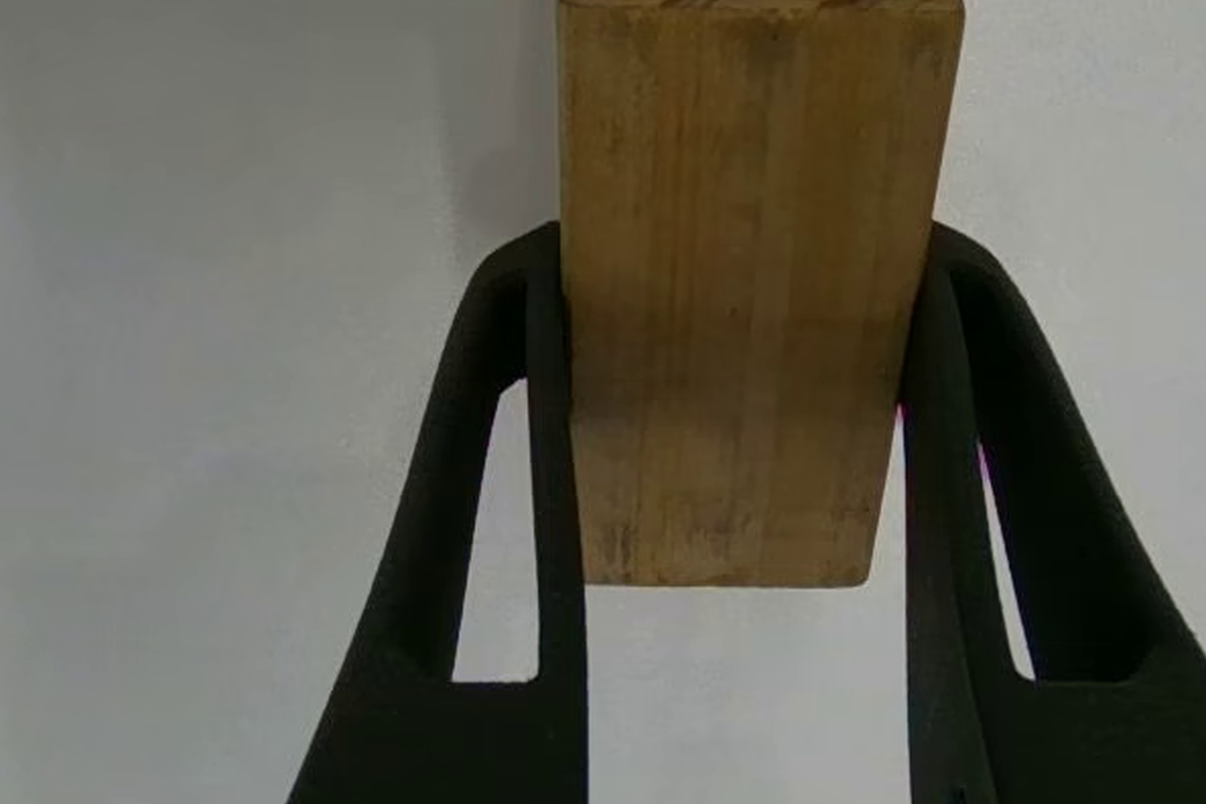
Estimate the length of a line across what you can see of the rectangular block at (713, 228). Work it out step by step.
Actual size ~ 3.3 cm
Opposite edges: (561, 231), (931, 226)
Size in the image = sqrt((931 - 561)**2 + (231 - 226)**2) = 370 px
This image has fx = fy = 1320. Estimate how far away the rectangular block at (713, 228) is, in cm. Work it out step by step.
Distance from the camera = focal length * actual size / size in the image = 1320 * 3.3 / 370 = 11.8 cm
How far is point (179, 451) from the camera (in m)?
0.189
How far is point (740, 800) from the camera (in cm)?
23.7
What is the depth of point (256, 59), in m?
0.168
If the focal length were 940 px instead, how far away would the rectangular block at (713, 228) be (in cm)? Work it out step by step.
Distance from the camera = focal length * actual size / size in the image = 940 * 3.3 / 370 = 8.4 cm
